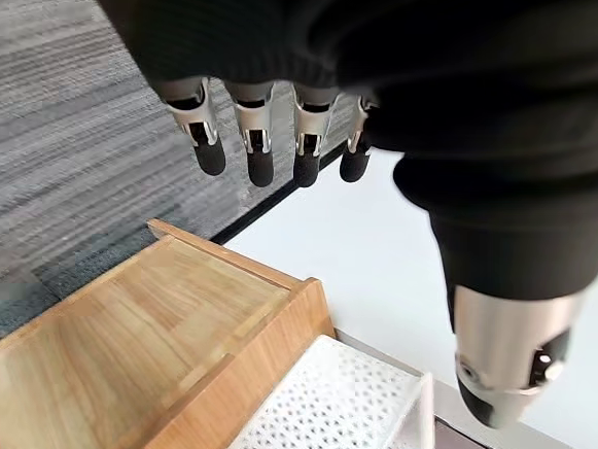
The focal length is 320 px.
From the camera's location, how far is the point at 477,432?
366 millimetres

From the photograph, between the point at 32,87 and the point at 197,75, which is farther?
the point at 32,87

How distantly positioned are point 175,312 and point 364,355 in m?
0.249

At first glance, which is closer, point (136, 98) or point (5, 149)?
point (5, 149)

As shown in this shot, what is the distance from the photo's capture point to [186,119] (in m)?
0.133

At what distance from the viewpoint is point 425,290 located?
0.497 metres

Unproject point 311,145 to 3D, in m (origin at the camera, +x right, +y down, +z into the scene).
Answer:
(0.006, -0.039, 0.165)

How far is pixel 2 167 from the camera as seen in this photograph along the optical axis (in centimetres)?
52.2

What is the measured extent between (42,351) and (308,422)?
1.217 feet

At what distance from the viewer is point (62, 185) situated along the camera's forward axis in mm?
582

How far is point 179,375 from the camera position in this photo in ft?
1.083

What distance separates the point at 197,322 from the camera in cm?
39.2

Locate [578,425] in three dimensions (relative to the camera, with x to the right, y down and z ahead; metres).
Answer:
(0.281, 0.202, 0.294)

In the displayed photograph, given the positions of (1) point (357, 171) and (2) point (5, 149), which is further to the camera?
(2) point (5, 149)

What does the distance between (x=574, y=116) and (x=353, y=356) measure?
14.53 inches

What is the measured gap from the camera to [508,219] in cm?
5.3

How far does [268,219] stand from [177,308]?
1.424 feet
